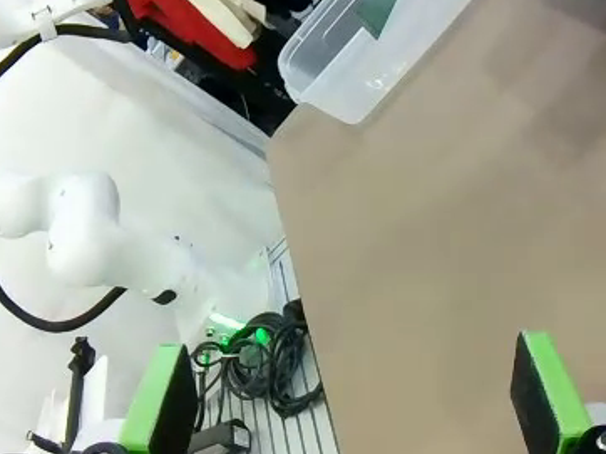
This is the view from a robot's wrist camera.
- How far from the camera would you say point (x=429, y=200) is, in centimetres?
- 63.9 centimetres
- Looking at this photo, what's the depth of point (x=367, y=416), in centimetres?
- 55.4 centimetres
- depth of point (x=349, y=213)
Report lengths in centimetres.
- 75.8 centimetres
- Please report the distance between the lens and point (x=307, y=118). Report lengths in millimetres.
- 1003 millimetres
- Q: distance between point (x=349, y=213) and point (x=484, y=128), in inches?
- 8.4 inches
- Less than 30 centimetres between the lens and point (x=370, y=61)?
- Nope
